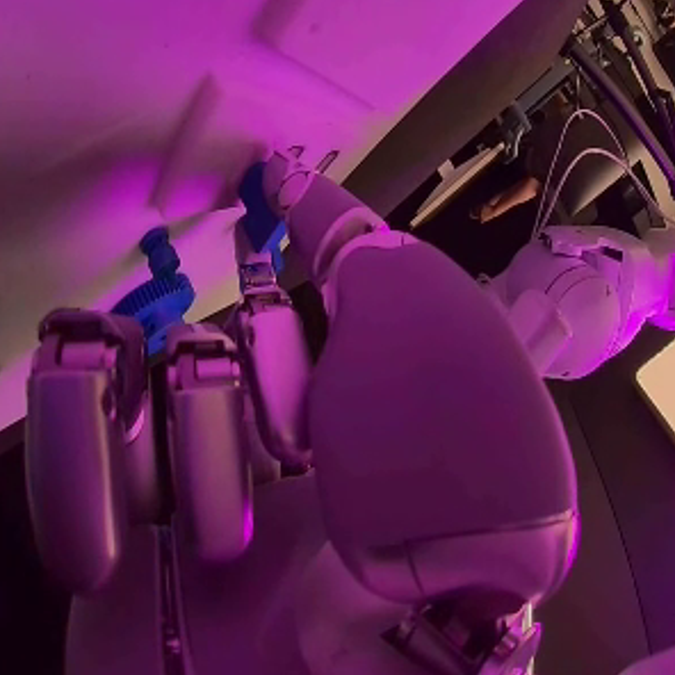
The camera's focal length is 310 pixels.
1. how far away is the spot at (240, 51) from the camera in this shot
7.1 cm
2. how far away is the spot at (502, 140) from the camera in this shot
117.2 cm
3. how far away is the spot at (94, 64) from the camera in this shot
4.4 cm
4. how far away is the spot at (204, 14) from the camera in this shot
5.4 cm
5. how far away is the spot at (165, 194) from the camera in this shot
9.6 cm
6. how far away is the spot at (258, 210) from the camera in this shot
11.8 cm
